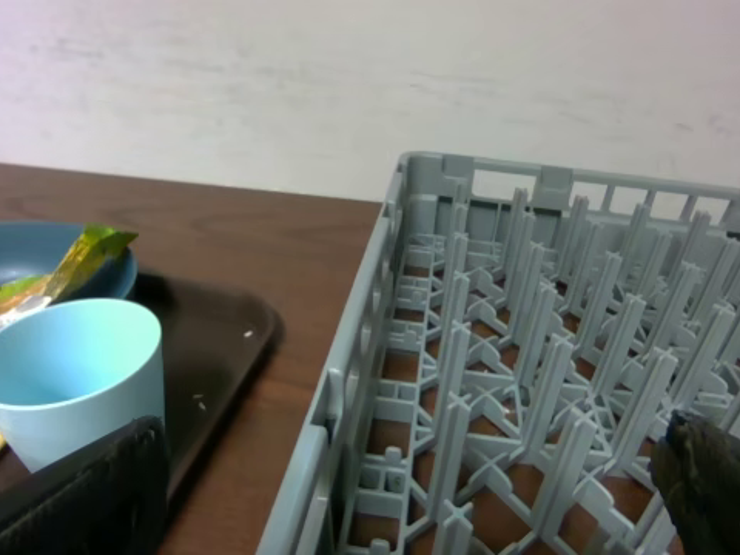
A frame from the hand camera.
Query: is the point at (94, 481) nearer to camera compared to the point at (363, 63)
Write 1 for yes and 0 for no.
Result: 1
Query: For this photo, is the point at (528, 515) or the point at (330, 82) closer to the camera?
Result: point at (528, 515)
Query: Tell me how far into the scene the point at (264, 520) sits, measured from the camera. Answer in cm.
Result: 26.2
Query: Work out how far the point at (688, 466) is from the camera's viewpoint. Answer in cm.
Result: 8.3
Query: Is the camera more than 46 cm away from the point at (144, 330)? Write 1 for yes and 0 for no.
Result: 0
